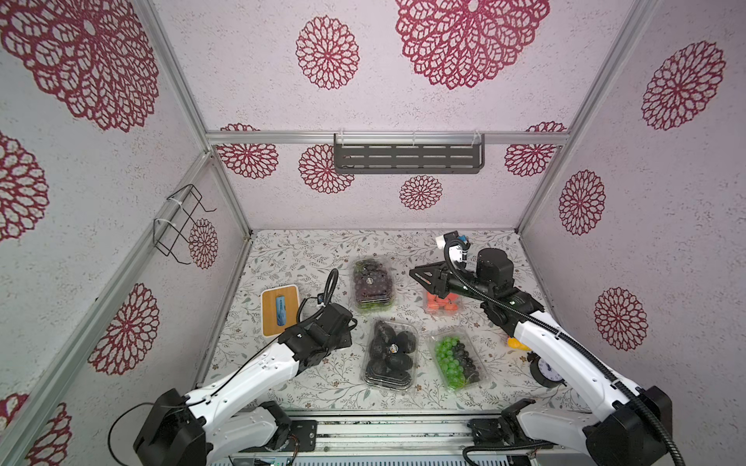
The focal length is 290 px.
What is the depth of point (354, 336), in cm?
94.0
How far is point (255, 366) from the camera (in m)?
0.506
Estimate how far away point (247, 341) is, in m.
0.925
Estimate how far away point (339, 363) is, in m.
0.882
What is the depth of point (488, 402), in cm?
81.1
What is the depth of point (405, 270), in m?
1.114
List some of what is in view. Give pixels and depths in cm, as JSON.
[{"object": "clear box green grapes blueberries", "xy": [459, 364], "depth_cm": 83.2}, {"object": "clear box purple grapes", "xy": [373, 280], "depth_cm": 96.9}]
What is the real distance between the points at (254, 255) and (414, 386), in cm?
78.1
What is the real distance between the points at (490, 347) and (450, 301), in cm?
18.5
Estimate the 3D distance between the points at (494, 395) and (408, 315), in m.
0.340
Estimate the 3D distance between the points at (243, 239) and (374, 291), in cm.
67.2
